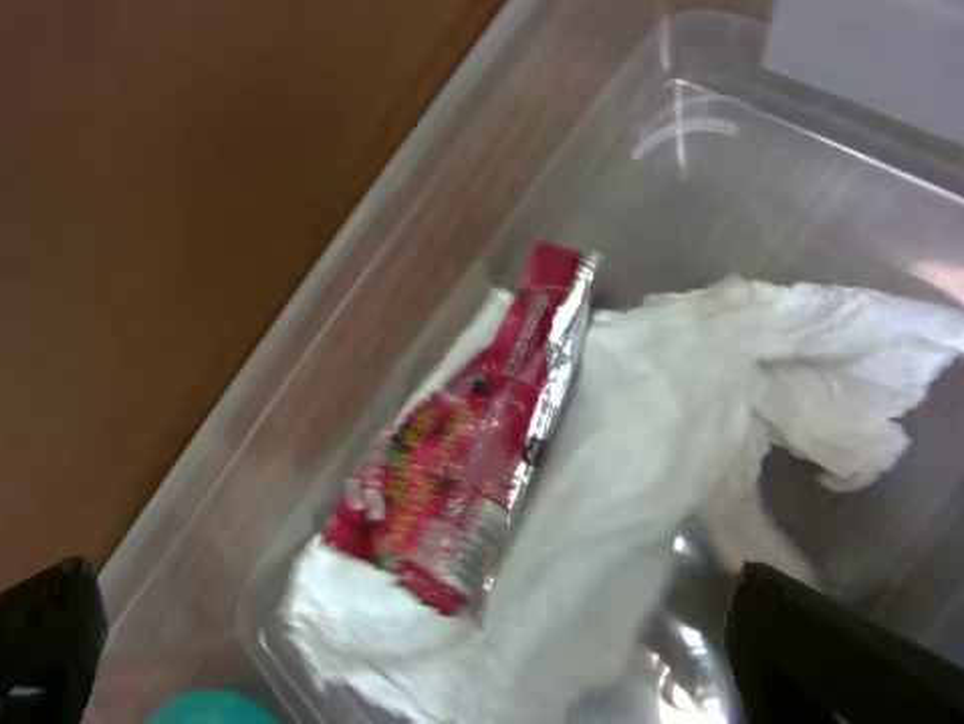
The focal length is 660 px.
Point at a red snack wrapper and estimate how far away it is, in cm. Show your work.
Position in the image: (432, 499)
Edge pixels: (397, 578), (555, 246)
Size in the image = √((555 - 397)² + (578 - 246)²) = 368 px
Real size ≈ 13.3 cm
Depth = focal length × real size / size in the image = 660 × 13.3 / 368 = 23.9 cm
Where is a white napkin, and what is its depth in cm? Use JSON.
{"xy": [747, 364], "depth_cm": 21.0}
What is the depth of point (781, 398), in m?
0.205
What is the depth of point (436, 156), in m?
0.185
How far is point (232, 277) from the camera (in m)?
0.277
